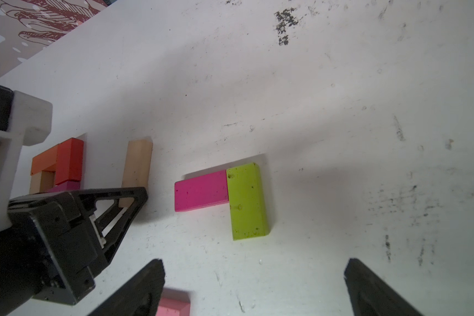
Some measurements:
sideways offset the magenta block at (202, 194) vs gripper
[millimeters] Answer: Left by 52 mm.
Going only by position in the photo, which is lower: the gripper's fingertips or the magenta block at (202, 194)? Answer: The gripper's fingertips.
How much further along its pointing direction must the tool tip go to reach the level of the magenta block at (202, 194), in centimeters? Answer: About 8.5 cm.
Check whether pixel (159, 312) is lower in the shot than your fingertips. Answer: Yes.
